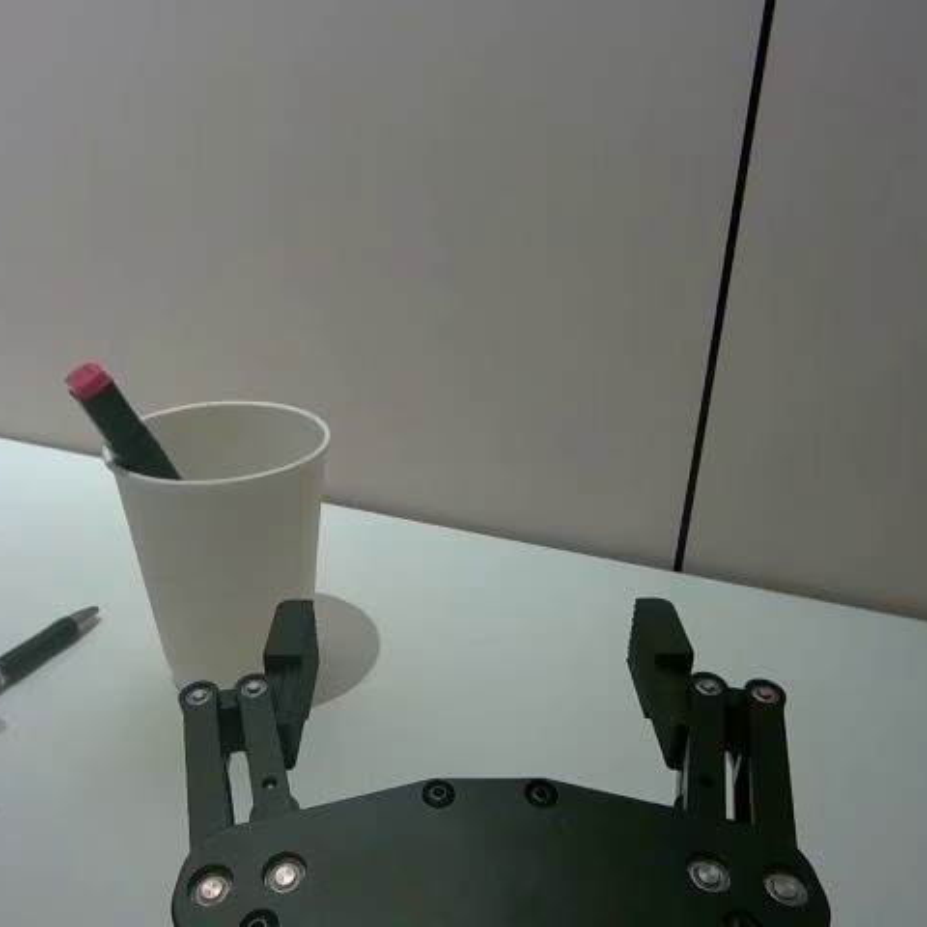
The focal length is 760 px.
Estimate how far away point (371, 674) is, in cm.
34.9
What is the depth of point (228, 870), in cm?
10.5
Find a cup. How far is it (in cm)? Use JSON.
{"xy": [223, 535], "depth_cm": 28.0}
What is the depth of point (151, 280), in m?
0.495
